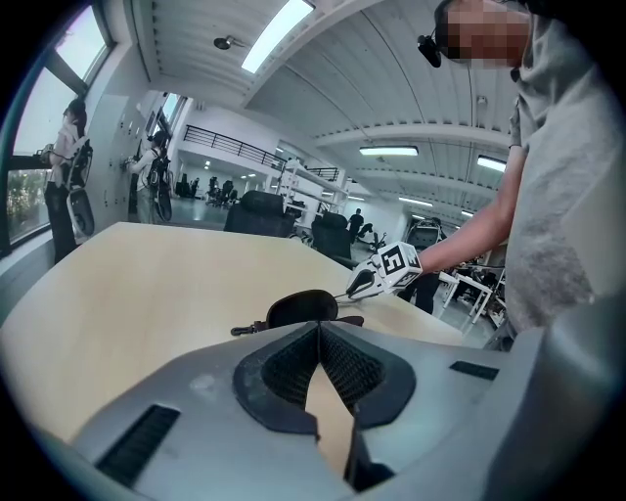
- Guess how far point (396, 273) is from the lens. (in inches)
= 10.9
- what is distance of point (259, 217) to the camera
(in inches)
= 41.3
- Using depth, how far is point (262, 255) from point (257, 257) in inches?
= 1.3
